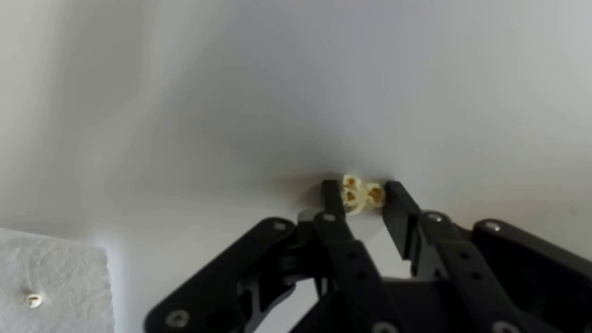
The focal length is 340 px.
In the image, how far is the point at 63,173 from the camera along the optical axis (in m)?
0.171

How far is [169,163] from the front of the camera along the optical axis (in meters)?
0.168

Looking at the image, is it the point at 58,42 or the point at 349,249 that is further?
the point at 58,42

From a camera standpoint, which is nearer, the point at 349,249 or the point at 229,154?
the point at 349,249

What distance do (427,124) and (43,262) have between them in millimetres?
214

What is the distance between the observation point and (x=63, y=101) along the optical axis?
0.524ft

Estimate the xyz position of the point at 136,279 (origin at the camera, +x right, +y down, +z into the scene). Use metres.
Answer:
(-0.091, 0.062, 0.190)

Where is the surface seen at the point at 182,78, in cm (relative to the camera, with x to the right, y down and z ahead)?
(-5.3, -4.1, 15.6)

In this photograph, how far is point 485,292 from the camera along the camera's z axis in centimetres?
8.1

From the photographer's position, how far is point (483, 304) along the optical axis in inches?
2.99

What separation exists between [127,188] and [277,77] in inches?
3.73

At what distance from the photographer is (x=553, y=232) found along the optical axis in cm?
17.7

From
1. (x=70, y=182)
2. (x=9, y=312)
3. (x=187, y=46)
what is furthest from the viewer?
(x=9, y=312)

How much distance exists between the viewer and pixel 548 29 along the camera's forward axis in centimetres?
14.6

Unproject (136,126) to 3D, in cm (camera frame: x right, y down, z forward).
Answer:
(-7.8, -2.0, 16.3)

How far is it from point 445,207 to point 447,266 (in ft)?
0.289

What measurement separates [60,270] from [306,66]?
17.2 centimetres

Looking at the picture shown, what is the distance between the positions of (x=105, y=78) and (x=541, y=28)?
0.639 feet

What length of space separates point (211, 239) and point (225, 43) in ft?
0.326

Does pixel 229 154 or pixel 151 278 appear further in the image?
pixel 151 278

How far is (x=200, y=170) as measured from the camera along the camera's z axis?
16.9 cm

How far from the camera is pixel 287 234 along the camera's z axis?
0.389 feet

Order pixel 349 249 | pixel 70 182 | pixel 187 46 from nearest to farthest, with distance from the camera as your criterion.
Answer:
1. pixel 349 249
2. pixel 187 46
3. pixel 70 182
